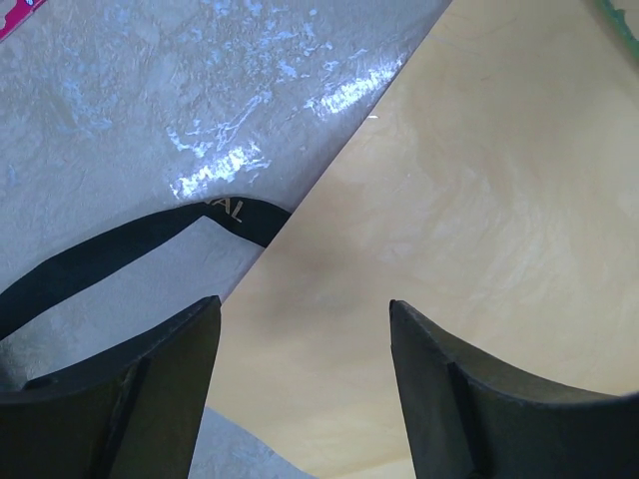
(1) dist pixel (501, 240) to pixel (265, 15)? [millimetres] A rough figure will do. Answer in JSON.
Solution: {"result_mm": 163}
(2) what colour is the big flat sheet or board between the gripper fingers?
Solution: It's a pale beige or tan colour.
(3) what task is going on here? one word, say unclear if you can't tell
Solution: Unclear
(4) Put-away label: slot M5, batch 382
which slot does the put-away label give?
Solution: Slot M5
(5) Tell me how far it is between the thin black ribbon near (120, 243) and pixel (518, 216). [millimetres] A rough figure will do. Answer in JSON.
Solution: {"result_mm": 209}
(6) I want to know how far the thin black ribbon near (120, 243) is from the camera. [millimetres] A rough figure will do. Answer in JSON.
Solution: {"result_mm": 202}
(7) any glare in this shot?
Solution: Yes, there are bright reflections on the shiny grey surface.
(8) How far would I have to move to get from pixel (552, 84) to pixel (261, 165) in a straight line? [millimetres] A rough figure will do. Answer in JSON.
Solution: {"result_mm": 148}
